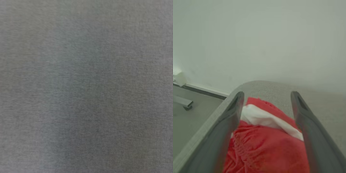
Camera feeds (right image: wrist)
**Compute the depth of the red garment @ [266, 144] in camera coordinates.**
0.103 m.

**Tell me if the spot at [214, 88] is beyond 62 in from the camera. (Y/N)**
N.

